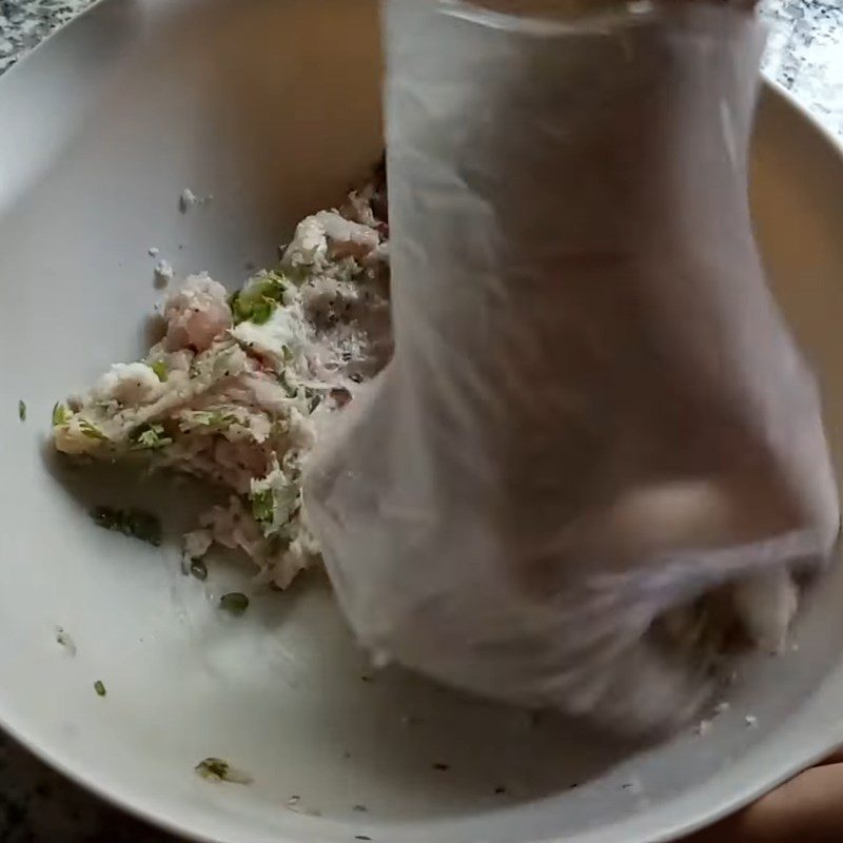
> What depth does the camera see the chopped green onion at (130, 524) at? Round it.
roughly 0.50 meters
